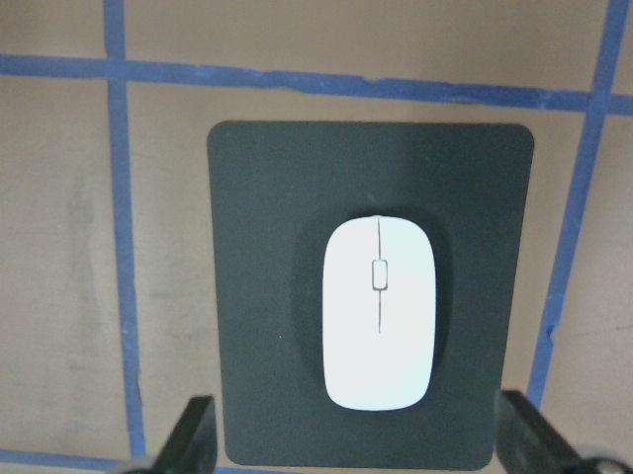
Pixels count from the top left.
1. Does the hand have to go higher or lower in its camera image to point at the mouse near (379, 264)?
up
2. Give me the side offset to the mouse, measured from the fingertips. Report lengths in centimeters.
1.8 centimetres right
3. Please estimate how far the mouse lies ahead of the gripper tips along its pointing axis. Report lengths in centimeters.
7.1 centimetres
